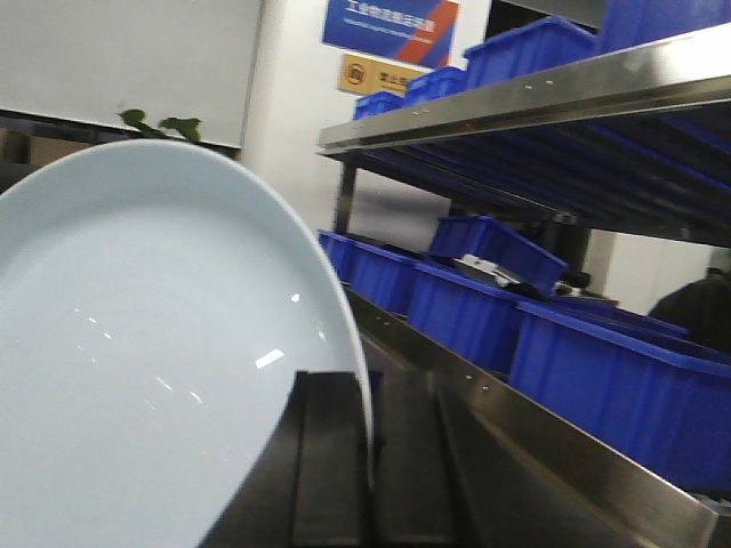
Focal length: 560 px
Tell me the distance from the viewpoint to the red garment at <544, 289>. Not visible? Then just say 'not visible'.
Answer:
not visible
Point to the plain white round glossy plate, then give the depth in cm. Not visible? Then just say 'not visible'.
Answer:
<150, 344>, 17.9 centimetres
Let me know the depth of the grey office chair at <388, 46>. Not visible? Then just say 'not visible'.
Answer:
not visible
Need depth of the spot at pixel <187, 392> from the camera.
Answer:
17.3 centimetres
